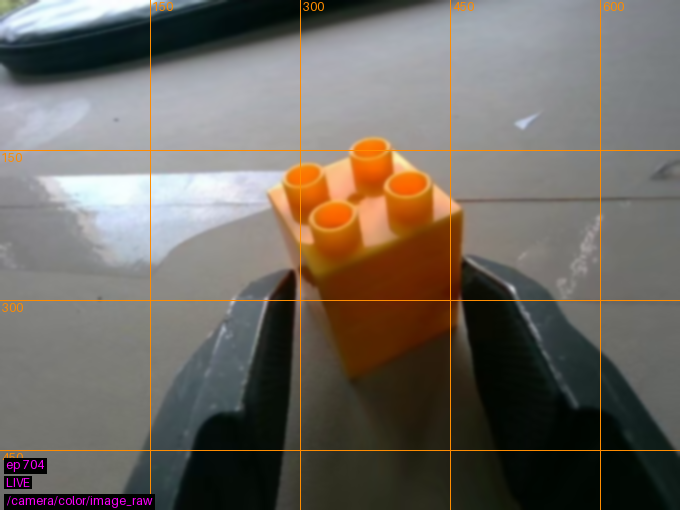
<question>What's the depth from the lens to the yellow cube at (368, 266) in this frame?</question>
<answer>8.3 cm</answer>
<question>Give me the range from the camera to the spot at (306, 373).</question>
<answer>10.2 cm</answer>
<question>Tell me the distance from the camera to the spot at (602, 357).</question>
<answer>6.3 cm</answer>
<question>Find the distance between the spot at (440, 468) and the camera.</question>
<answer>8.2 cm</answer>
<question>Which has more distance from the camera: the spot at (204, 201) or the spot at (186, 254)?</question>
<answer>the spot at (204, 201)</answer>
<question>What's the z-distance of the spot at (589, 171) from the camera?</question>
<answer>13.3 cm</answer>
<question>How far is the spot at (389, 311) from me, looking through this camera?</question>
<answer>9.4 cm</answer>
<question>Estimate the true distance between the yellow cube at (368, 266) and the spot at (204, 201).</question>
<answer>10.1 cm</answer>
